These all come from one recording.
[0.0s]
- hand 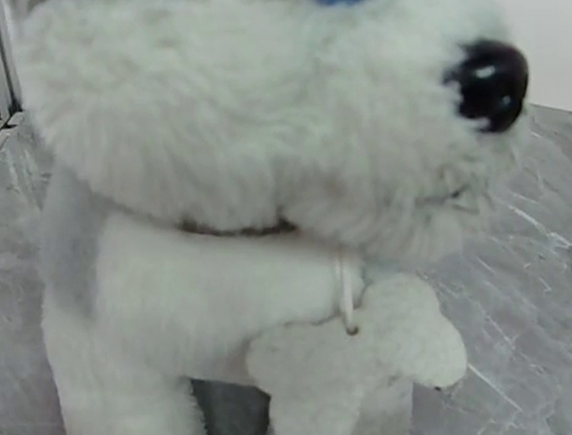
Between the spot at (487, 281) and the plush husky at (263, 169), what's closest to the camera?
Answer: plush husky at (263, 169)
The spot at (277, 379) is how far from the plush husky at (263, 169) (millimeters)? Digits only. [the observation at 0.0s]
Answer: 54
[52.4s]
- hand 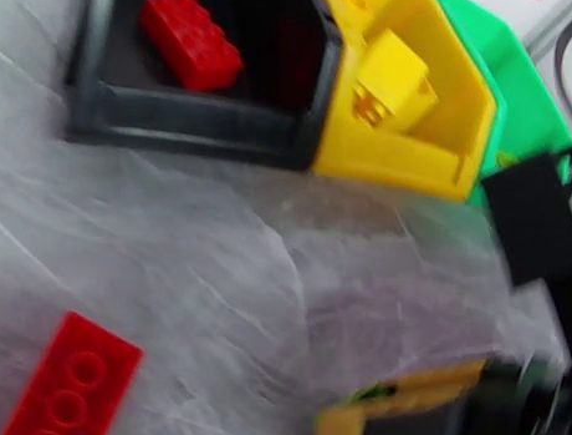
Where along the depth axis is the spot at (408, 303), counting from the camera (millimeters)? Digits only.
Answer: 292
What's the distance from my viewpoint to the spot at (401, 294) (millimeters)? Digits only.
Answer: 292
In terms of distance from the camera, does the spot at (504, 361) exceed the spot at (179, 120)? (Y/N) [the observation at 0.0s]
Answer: Y.
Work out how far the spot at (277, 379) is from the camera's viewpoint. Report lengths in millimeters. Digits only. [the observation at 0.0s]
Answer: 117
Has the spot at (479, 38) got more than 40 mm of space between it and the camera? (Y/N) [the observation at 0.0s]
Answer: Y.
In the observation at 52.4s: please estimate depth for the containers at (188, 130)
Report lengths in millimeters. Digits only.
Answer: 226
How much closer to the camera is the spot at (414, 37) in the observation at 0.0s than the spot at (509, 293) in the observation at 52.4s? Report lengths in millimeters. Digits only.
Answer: 275
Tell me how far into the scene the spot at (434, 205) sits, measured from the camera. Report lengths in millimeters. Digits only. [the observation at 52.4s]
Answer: 351
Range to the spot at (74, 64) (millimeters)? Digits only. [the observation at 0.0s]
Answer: 78
